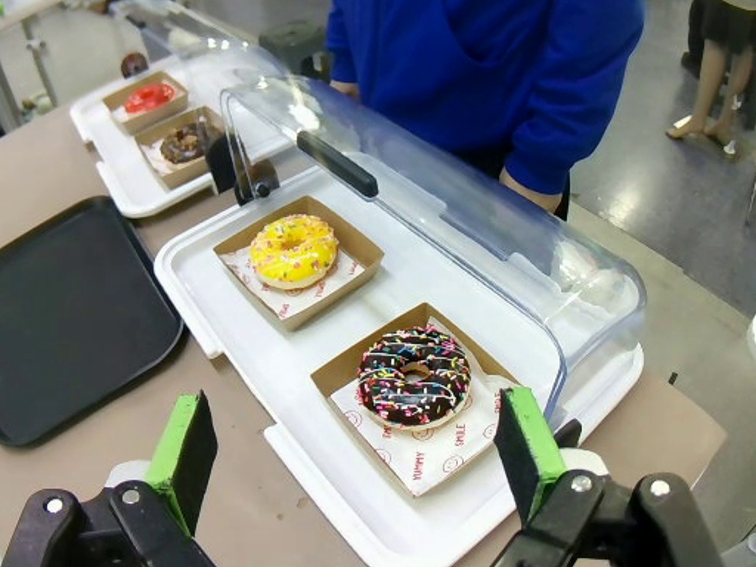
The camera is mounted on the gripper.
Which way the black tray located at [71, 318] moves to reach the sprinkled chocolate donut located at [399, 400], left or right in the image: right.
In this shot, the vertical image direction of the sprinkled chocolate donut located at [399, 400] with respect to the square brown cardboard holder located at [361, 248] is down.
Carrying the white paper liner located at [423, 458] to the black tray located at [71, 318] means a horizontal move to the left in the frame.
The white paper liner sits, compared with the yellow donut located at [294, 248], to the right in the photo.
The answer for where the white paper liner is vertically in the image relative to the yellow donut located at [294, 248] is down.
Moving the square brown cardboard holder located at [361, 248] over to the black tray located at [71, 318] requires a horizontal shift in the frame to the left.
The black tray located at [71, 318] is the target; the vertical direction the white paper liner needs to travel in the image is up.
